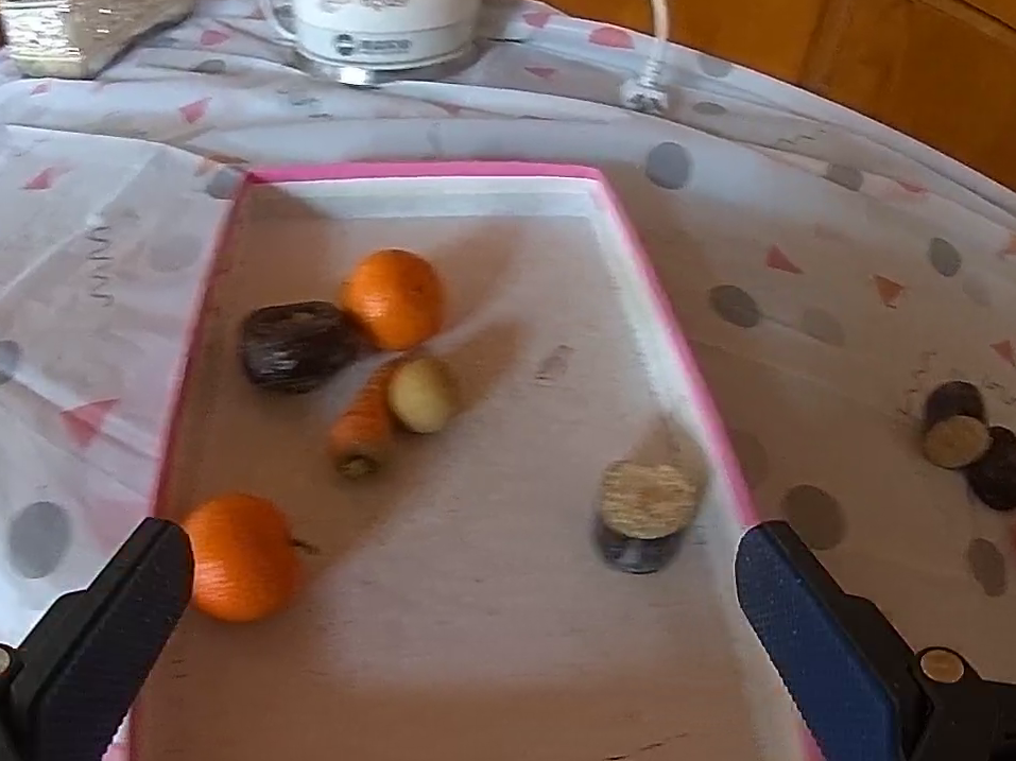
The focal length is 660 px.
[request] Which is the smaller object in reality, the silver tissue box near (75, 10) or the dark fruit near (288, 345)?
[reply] the dark fruit
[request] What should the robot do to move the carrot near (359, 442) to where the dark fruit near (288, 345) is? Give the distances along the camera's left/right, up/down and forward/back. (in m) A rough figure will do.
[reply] 0.03 metres left, 0.03 metres up, 0.02 metres forward
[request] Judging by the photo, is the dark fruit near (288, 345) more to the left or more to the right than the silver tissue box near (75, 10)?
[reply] right
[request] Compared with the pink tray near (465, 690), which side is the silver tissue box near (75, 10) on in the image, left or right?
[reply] left
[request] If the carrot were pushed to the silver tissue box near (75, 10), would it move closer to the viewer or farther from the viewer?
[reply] farther
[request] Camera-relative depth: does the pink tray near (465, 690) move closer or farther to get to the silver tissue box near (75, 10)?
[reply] farther
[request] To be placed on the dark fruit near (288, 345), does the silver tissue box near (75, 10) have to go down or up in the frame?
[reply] down
